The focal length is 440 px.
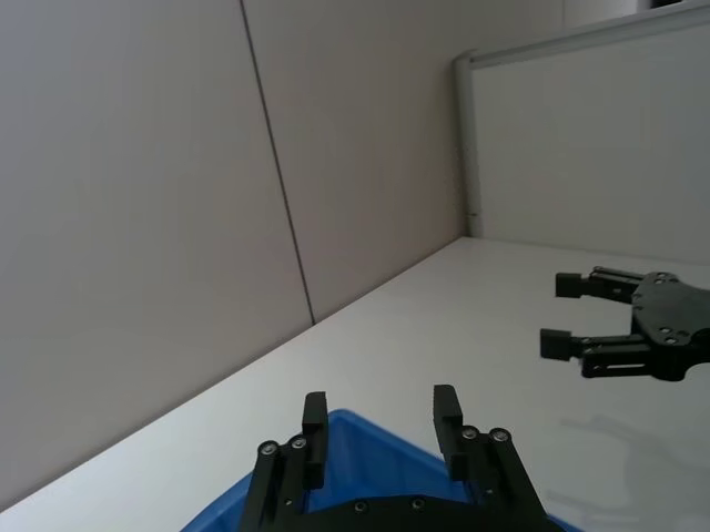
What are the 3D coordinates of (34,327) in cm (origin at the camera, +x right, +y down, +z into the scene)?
(-29.3, 6.2, 39.4)

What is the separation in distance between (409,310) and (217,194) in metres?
0.322

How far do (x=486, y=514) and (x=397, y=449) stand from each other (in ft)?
0.695

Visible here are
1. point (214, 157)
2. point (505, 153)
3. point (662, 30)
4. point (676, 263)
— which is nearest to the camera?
point (214, 157)

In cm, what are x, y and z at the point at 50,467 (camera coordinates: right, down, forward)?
(-29.6, 20.1, 41.8)

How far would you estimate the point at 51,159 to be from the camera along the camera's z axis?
0.390 meters

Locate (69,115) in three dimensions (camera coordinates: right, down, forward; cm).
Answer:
(-26.3, -13.2, 39.6)

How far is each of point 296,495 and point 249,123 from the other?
481mm

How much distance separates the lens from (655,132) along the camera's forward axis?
642 millimetres

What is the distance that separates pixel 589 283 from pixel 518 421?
17.9cm

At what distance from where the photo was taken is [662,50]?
603mm

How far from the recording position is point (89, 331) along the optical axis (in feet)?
1.406

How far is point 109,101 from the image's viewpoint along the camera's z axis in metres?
0.418

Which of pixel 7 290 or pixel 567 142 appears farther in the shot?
pixel 567 142

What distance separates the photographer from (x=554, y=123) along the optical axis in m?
0.728

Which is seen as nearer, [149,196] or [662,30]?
[149,196]

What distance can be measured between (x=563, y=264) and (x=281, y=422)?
0.533 metres

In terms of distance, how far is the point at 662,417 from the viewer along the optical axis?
0.387 meters

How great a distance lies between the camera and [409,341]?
577 mm

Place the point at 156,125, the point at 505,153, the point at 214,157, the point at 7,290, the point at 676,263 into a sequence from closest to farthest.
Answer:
1. the point at 7,290
2. the point at 156,125
3. the point at 214,157
4. the point at 676,263
5. the point at 505,153

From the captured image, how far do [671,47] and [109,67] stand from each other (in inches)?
27.69

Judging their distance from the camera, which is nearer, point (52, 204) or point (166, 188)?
point (52, 204)

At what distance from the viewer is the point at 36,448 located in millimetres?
406
